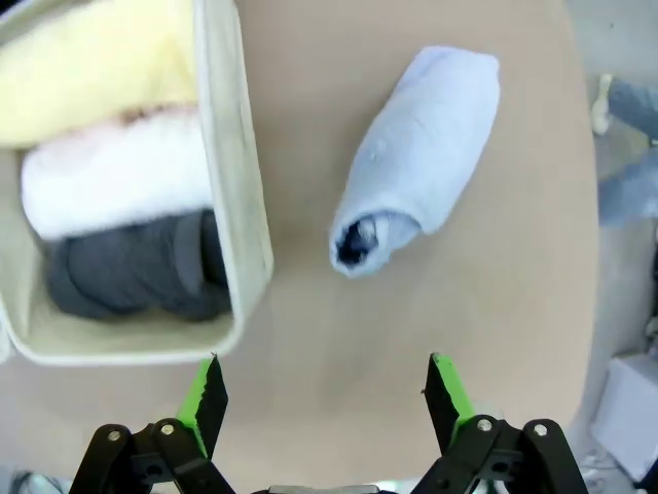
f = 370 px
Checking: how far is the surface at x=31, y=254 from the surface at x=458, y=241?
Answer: roughly 44.8 centimetres
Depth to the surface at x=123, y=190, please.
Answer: roughly 29.7 centimetres
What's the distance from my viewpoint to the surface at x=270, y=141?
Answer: roughly 32.8 centimetres
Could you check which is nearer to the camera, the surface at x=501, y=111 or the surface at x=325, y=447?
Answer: the surface at x=501, y=111
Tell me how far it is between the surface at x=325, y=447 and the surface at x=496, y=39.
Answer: roughly 46.9 centimetres
